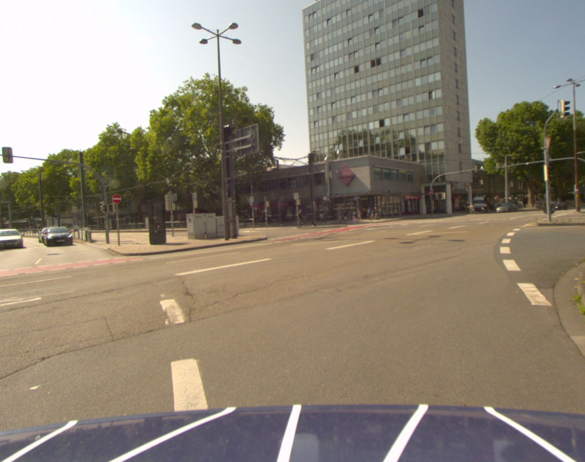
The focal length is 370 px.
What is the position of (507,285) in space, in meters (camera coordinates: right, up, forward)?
(4.26, -1.08, 7.36)

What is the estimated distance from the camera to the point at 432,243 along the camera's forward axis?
15.0 metres

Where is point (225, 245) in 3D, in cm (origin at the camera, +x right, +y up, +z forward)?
(-364, -77, 2051)

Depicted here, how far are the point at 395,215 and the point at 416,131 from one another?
655 inches

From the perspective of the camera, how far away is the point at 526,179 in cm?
7526

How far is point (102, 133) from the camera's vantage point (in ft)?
224

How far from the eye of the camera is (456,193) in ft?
229

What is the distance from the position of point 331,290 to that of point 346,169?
152 ft

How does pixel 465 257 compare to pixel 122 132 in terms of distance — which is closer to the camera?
pixel 465 257

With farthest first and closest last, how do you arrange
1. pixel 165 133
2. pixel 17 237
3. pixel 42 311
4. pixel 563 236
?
1. pixel 165 133
2. pixel 17 237
3. pixel 563 236
4. pixel 42 311

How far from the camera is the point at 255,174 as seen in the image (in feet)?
178

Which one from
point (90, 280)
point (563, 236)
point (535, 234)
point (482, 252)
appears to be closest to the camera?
point (90, 280)

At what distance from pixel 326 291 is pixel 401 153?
6146 centimetres

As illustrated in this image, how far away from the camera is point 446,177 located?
58.8 m

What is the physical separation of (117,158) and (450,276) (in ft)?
229

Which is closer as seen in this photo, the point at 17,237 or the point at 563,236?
the point at 563,236

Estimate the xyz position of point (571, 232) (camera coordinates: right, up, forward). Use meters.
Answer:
(12.89, -0.04, 17.01)

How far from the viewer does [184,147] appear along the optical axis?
50.8 m

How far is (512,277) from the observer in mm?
8116

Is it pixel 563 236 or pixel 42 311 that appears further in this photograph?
pixel 563 236

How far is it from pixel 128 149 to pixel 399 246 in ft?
220

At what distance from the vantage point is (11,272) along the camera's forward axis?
14.3 meters

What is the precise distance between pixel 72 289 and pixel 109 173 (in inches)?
2587
